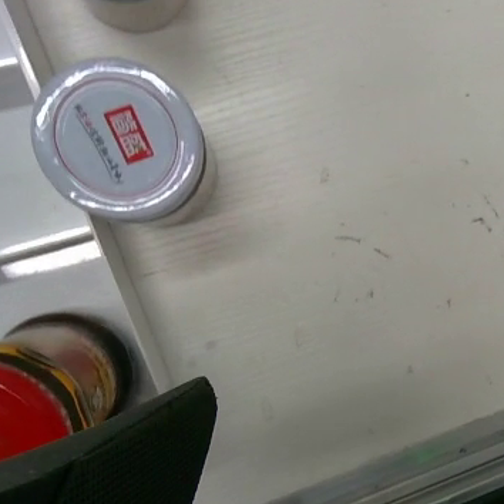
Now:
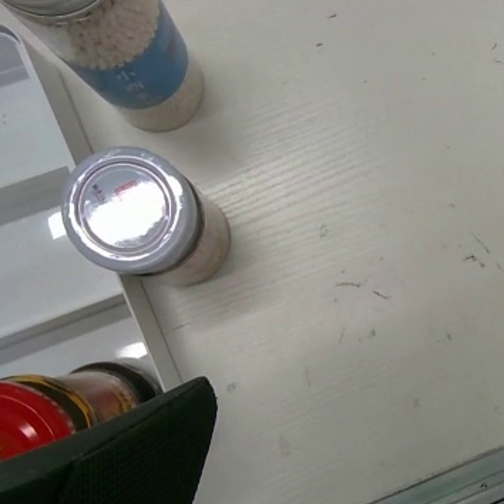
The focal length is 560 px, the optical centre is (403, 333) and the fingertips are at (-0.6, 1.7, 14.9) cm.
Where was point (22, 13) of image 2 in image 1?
out of view
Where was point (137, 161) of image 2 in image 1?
[136, 81]
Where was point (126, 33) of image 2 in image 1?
out of view
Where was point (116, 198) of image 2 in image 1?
[106, 126]
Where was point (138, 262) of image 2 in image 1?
[131, 211]
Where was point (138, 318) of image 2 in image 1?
[112, 268]
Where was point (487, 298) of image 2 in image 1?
[491, 265]
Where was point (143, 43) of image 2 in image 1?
out of view
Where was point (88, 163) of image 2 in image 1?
[68, 73]
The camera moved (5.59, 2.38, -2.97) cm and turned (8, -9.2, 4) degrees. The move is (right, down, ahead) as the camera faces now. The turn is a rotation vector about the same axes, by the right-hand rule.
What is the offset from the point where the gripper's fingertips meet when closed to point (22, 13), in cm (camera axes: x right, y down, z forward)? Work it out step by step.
Same point in image 1: out of view, so can't triangulate
Depth ≈ 22.5 cm
Right of the camera ≈ -15.6 cm
Down from the camera ≈ -13.0 cm
Offset = (right, down, depth) − fingertips = (-15.6, -13.0, 22.5) − (-0.6, 1.7, 14.9) = (-15.0, -14.7, 7.6) cm
Is that point where the fingertips would close? no
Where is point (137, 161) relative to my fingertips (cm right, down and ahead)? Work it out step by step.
Same point in image 1: (136, 81)
Lens distortion: small
With the camera's turn undone = (136, 81) rotated by (-8, 9.2, -4) degrees = (237, 196)
Shift in x = 237 − 137 = 100 px
Pixels from centre = 237 − 403 = -166 px
Depth = (focal length × move right − pixels from centre × move ahead) ÷ shift = (560 × 5.59 − (-166) × (-2.97)) ÷ 100 = (3130.4 − 493.02) ÷ 100 = 2637.38 ÷ 100 = 26.4 cm
Right of the camera ≈ -12.7 cm
Down from the camera ≈ -8.2 cm
Offset = (right, down, depth) − fingertips = (-12.7, -8.2, 26.4) − (-0.6, 1.7, 14.9) = (-12.1, -9.9, 11.5) cm
Is that point where the fingertips would close? no
